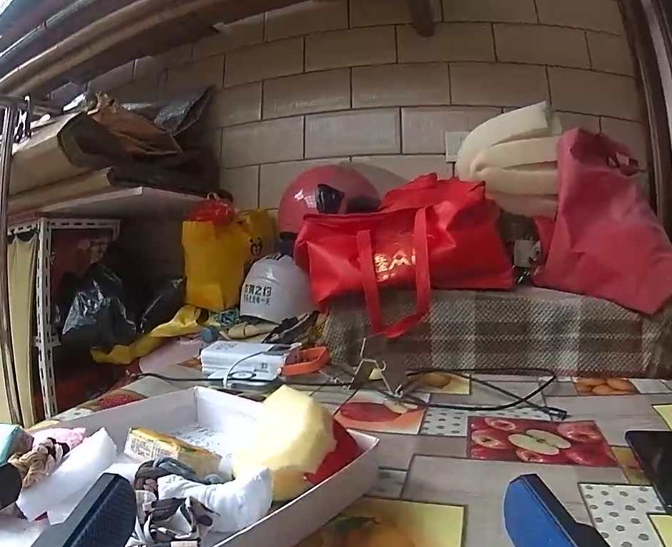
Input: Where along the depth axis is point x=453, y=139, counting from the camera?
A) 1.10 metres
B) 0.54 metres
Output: A
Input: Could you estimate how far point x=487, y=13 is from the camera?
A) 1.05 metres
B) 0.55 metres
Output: A
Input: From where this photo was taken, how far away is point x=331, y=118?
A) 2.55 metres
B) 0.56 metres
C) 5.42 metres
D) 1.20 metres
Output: D
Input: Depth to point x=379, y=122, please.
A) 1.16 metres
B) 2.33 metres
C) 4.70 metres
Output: A
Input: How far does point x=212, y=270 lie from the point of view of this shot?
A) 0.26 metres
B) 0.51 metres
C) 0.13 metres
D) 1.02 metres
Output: D
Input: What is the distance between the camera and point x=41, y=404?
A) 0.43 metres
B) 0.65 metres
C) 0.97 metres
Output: C
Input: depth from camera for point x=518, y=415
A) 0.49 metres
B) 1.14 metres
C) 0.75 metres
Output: A
